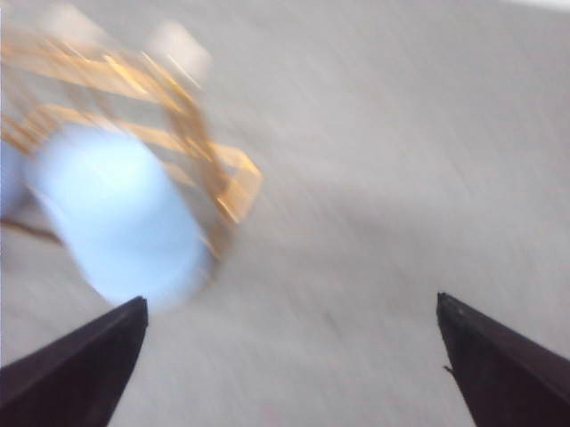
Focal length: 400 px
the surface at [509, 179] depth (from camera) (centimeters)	35.9
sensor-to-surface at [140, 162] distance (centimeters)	20.4
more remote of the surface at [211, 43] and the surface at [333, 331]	surface at [211, 43]
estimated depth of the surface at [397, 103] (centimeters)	40.1
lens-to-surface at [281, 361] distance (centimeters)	29.7
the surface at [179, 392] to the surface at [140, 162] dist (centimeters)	17.7
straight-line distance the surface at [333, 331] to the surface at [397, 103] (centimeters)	23.2
